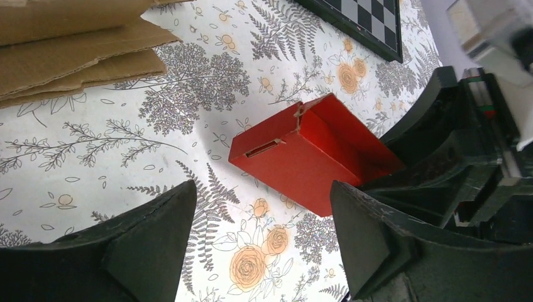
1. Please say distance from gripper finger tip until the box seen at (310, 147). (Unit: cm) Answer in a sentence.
From the end effector fingertips to the box seen at (310, 147) it is 5.3 cm.
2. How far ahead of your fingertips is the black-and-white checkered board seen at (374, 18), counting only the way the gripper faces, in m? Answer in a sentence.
In the pointing direction, the distance still to close between the jaws and the black-and-white checkered board seen at (374, 18) is 0.356 m.
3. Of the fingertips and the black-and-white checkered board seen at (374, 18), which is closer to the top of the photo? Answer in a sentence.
The black-and-white checkered board seen at (374, 18) is nearer the top of the photo than the fingertips.
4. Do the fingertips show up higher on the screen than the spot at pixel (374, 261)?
Yes.
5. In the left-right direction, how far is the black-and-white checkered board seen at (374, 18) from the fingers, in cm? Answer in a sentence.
Lining my fingers up with the black-and-white checkered board seen at (374, 18) takes a sideways move of 17.1 cm right.
